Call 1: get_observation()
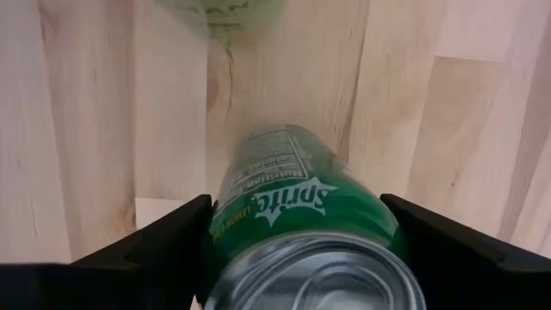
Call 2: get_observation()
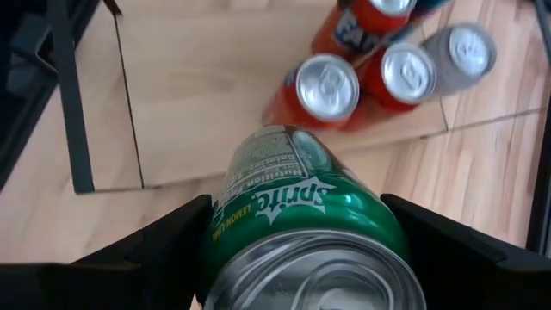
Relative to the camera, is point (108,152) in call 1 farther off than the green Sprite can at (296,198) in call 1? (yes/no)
yes

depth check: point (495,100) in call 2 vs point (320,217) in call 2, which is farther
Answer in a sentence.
Point (495,100) in call 2 is the farther one.

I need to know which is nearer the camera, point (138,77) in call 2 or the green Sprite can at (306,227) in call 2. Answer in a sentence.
The green Sprite can at (306,227) in call 2 is nearer the lens.

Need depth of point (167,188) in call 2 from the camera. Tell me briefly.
Depth: 13.5 in.

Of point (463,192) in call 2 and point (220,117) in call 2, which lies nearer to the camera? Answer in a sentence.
Point (220,117) in call 2 is closer to the camera.

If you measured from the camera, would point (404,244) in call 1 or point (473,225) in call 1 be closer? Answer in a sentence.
Point (404,244) in call 1 is nearer the lens.

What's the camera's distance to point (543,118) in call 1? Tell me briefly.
Roughly 7.2 in.

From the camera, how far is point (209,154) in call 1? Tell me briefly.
Roughly 6.9 in.

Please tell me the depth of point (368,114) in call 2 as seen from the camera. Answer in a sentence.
The depth is 10.9 in.

